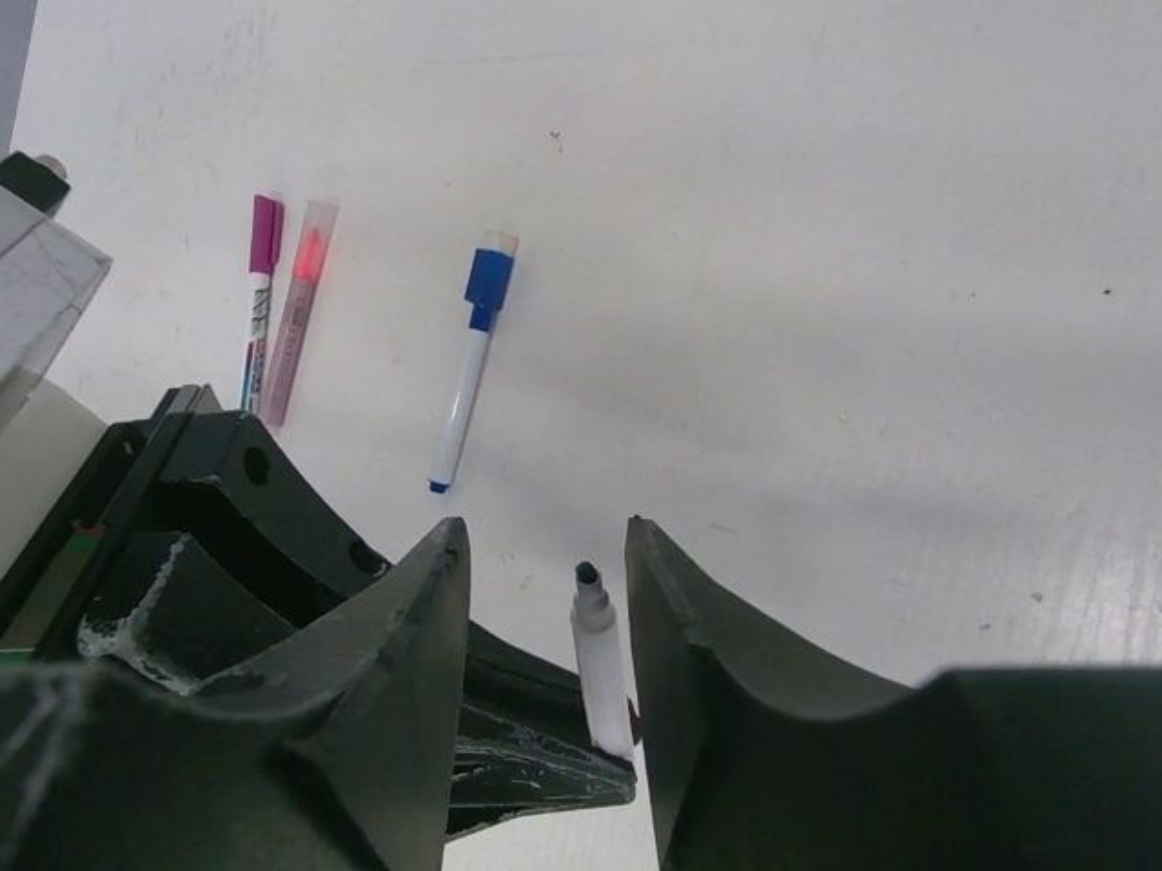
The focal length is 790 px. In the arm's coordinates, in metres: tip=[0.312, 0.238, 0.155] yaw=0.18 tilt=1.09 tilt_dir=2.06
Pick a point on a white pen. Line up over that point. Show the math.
White pen: pixel (601, 665)
Where the gripper would land: (763, 538)
Error right in the image ≈ 0.002 m
Error up in the image ≈ -0.026 m
Image right, in the arm's axes = (cos(yaw), sin(yaw)) = (cos(0.18), sin(0.18)) = (0.984, 0.179)
Image up, in the arm's axes = (-sin(yaw), cos(yaw)) = (-0.179, 0.984)
Move = error right × image right + error up × image up = 0.002 × (0.984, 0.179) + (-0.026) × (-0.179, 0.984) = (0.007, -0.025) m
New position = tip + move = (0.312, 0.238) + (0.007, -0.025) = (0.319, 0.213) m
Distance to move = √(0.007² + (-0.025)²) = 0.026 m
Lined up already (within 0.02 m)? 0.026 ≥ 0.02, so no
